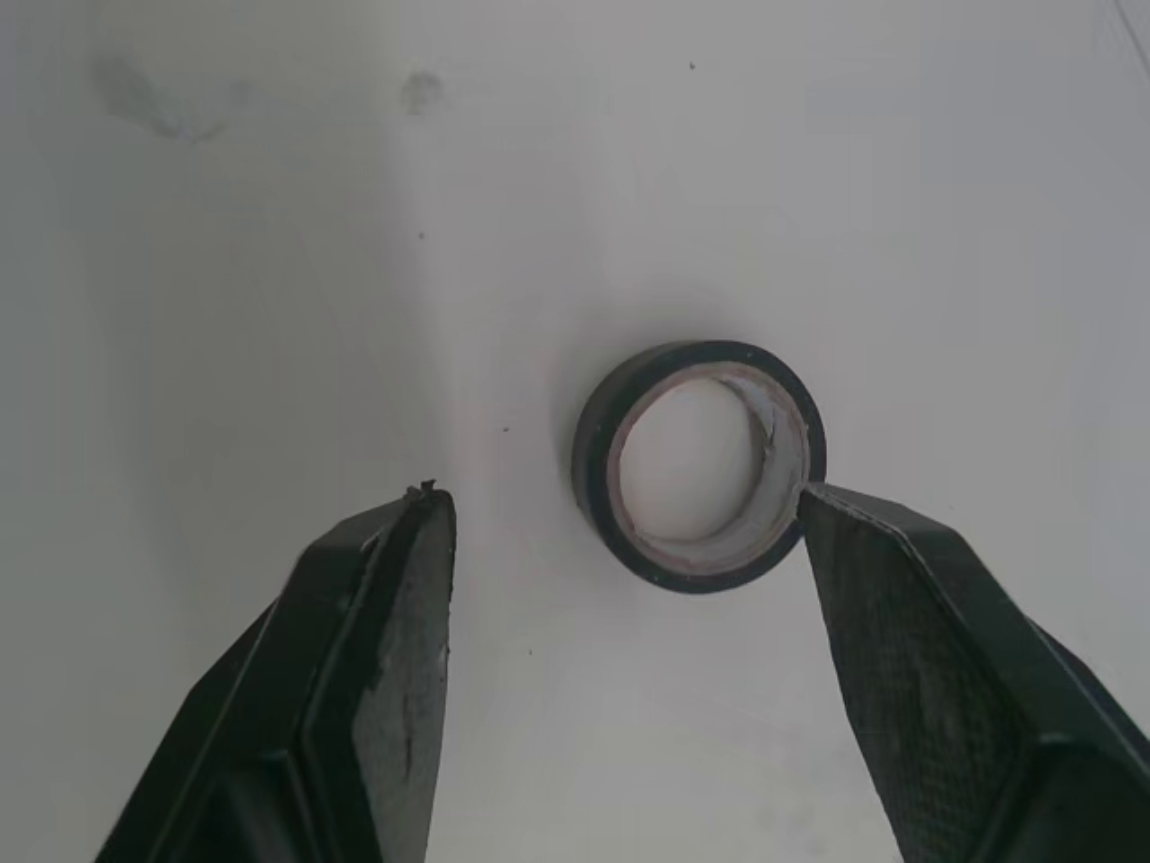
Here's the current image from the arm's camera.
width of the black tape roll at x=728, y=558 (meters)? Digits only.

0.053

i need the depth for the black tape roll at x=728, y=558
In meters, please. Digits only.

0.146

